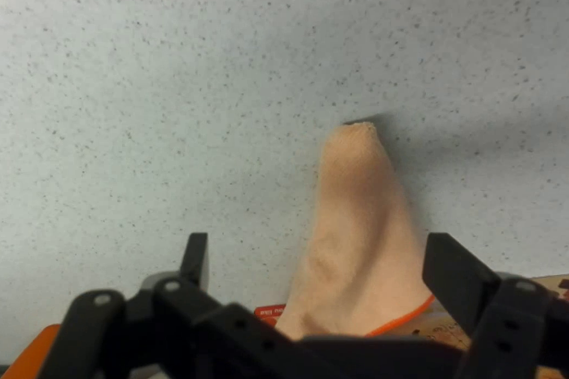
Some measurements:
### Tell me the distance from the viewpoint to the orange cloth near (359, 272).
0.262 metres

